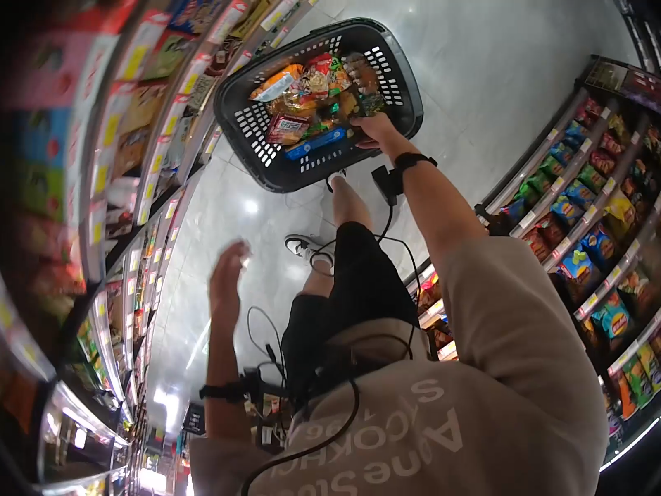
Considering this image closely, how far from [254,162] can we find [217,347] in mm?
507

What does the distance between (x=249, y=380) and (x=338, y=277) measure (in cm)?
32.2

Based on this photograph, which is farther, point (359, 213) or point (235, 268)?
point (359, 213)

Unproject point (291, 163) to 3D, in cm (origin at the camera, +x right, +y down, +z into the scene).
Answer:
(-12.6, -26.9, 77.2)

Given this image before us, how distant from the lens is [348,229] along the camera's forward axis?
683 millimetres

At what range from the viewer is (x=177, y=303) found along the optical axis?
1.60 metres

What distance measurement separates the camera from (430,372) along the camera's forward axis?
0.697 feet

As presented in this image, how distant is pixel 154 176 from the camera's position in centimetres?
48.4

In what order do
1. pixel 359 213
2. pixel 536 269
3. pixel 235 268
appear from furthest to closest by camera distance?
pixel 359 213, pixel 235 268, pixel 536 269

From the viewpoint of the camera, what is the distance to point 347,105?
561 millimetres

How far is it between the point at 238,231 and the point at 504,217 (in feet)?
4.71

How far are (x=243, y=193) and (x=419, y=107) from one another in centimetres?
89.1

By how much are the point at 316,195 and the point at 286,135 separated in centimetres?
42.6

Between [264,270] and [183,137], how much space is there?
3.032 feet

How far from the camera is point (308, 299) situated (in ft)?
2.47

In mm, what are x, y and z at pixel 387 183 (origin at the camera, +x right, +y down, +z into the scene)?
(98, -113, 424)

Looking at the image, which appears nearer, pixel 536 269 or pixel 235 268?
pixel 536 269

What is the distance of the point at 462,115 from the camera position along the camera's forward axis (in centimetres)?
99.6

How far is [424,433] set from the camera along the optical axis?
0.503ft

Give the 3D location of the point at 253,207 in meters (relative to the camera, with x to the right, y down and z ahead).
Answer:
(-0.385, -0.201, 1.218)

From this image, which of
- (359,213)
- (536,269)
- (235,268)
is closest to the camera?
(536,269)

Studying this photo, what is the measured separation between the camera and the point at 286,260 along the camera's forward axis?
4.480 ft
